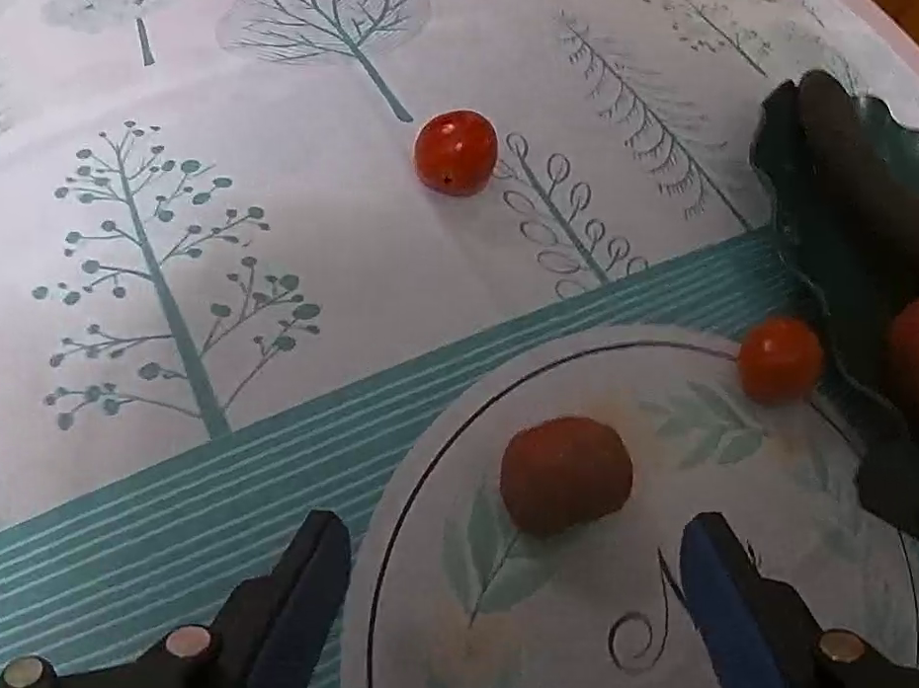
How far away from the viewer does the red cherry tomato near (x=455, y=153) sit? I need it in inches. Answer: 7.1 inches
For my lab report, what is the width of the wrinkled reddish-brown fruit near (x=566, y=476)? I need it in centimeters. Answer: 3.3 centimeters
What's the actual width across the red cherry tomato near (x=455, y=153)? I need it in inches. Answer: 1.1 inches
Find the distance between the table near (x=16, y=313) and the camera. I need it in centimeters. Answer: 13.8 centimeters
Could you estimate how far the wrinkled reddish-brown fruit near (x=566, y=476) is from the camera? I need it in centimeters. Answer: 13.9 centimeters
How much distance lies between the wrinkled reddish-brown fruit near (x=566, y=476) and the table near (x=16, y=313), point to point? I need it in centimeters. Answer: 16.7 centimeters
